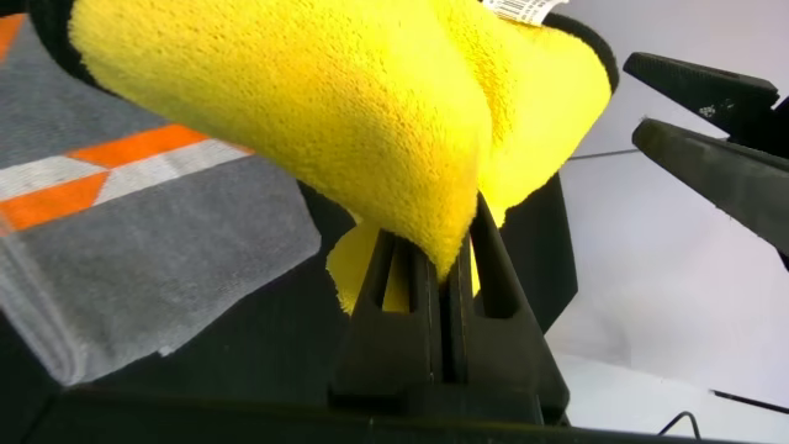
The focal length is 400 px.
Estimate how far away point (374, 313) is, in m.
0.08
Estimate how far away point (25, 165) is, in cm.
19.8
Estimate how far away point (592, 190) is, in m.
0.62
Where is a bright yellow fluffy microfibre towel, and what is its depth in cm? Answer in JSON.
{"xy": [417, 102], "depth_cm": 8.8}
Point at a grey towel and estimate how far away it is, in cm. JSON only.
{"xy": [125, 270], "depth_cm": 21.4}
